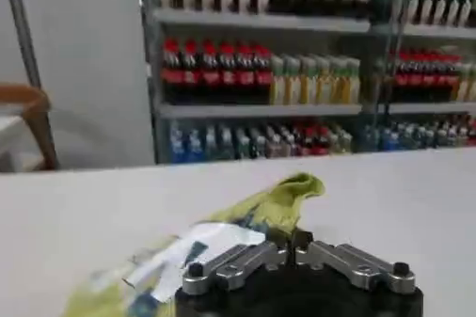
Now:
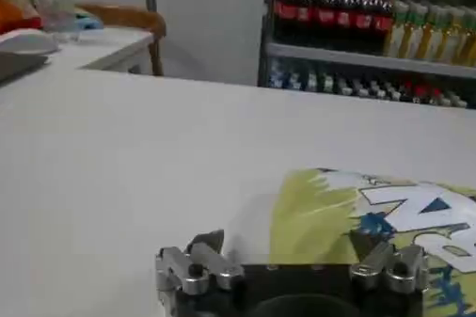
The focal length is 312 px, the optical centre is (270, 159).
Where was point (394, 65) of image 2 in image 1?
[282, 112]
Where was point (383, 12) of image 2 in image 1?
[263, 68]
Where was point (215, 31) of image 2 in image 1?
[110, 97]
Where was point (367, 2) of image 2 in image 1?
[247, 61]
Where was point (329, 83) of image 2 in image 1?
[228, 136]
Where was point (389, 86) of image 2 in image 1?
[283, 129]
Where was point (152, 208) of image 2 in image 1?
out of view
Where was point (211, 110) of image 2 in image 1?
[70, 206]
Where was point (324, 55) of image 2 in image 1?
[216, 111]
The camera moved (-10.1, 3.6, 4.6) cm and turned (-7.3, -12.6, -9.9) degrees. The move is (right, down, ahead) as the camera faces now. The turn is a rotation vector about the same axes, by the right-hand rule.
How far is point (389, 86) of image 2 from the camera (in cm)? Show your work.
Same point in image 1: (283, 129)
Lens distortion: small
Corrected for the turn = (283, 129) rotated by (7.3, 12.6, 9.9) degrees = (363, 95)
Parallax in x = 363 − 389 = -26 px
Pixels from centre = 363 − 270 = 93 px
Depth = (focal length × move right − pixels from centre × move ahead) ÷ parallax = (312 × (-10.1) − 93 × 4.6) ÷ (-26) = (-3151.2 − 427.8) ÷ (-26) = -3579 ÷ (-26) = 137.7 cm
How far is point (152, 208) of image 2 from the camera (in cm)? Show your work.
Same point in image 1: out of view, so can't triangulate
Depth by eye ≈ 26.5 cm
